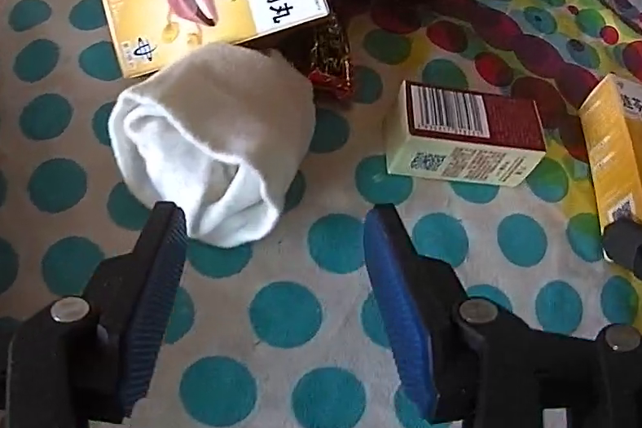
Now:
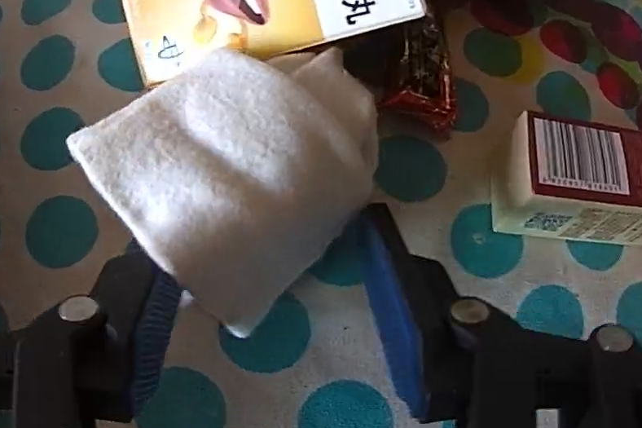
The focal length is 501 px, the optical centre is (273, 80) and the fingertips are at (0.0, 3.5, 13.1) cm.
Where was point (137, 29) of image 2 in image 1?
[117, 33]
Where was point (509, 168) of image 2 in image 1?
[396, 126]
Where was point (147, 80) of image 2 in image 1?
[125, 71]
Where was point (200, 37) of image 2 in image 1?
[167, 38]
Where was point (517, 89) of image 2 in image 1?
[406, 72]
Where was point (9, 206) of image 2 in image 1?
[13, 168]
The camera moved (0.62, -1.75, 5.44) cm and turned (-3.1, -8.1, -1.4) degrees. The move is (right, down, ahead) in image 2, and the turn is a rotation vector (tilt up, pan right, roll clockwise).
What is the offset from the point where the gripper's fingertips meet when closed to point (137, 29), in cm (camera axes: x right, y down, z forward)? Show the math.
Match in image 1: (117, 33)
Lens distortion: too large to triangulate
Estimated depth ≈ 14.7 cm
Right of the camera = (x − centre x) × depth ÷ focal length = (137 − 273) × 14.7 ÷ 501 = -4.0 cm
Down from the camera = (y − centre y) × depth ÷ focal length = (29 − 80) × 14.7 ÷ 501 = -1.5 cm
From the fingertips = (right, down, depth) − fingertips = (-4.0, -1.5, 14.7) − (0.0, 3.5, 13.1) = (-4.0, -5.0, 1.6) cm
Between the fingers? no
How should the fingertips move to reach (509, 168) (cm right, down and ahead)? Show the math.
Match in image 1: (396, 126)
Lens distortion: too large to triangulate
Estimated depth ≈ 13.6 cm
Right of the camera ≈ 7.0 cm
Down from the camera ≈ 2.6 cm
From the fingertips = (right, down, depth) − fingertips = (7.0, 2.6, 13.6) − (0.0, 3.5, 13.1) = (7.0, -0.9, 0.5) cm
Between the fingers? no
